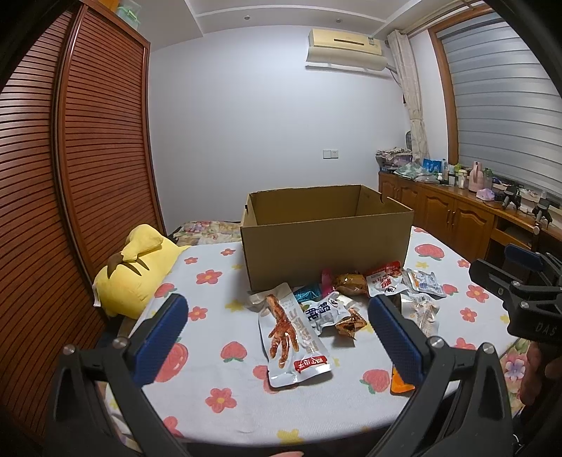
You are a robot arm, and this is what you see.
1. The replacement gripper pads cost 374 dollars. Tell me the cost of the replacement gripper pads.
374 dollars
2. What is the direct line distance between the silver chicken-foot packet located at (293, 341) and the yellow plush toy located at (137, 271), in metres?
0.552
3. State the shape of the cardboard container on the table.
It is a rectangular box with an open top.
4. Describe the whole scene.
A table with a fruit-and-flower-print cover stands in a white-walled room, holding an open cardboard box and a scatter of snack packets. A yellow plush toy and slatted wooden doors are on the left, while a wooden cabinet runs beneath a window on the right. Dark gripper arms reach in from the bottom and right, and an air conditioner hangs high on the back wall.
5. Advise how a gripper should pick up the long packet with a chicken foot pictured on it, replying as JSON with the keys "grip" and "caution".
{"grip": "Pinch a free edge of the packet and lift it slowly", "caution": "Avoid squeezing the middle hard, which could crush the contents or burst the packet"}
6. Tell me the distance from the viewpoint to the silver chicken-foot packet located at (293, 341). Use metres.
0.240
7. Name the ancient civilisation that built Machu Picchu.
The Inca
